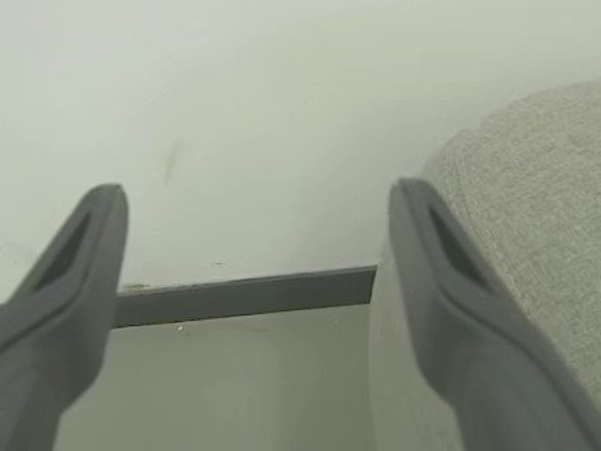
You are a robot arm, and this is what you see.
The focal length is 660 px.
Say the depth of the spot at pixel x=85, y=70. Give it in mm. It's 544 millimeters away.
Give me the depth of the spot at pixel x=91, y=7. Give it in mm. 513 millimeters.
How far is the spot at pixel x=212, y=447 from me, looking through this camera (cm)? It's roughly 59.3 centimeters from the lens.
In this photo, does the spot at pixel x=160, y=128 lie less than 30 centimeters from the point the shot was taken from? no
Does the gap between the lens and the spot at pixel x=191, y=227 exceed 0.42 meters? yes
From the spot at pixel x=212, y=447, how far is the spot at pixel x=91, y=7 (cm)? I get 39.1 centimeters.
